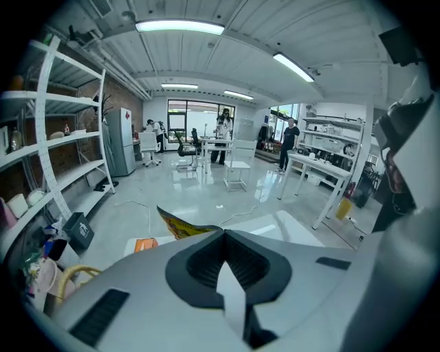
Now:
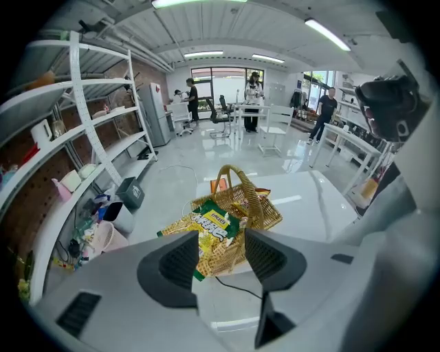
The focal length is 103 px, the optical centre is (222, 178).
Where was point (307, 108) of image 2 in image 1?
[274, 141]
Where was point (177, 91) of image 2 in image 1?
[149, 121]
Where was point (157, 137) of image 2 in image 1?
[120, 167]
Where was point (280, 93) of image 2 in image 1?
[248, 128]
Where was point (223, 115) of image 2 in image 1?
[190, 148]
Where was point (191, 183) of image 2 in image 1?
[143, 225]
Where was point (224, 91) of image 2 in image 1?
[196, 124]
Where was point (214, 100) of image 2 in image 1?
[186, 133]
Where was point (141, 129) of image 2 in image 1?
[101, 157]
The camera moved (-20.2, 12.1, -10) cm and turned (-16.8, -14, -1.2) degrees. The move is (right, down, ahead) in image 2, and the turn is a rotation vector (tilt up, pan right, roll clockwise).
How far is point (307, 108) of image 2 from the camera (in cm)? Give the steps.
In image 1: (274, 141)
Lens distortion: too large to triangulate
Estimated depth ≈ 392.0 cm
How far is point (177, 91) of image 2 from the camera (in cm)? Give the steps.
In image 1: (149, 121)
Lens distortion: too large to triangulate
Estimated depth ≈ 311.3 cm
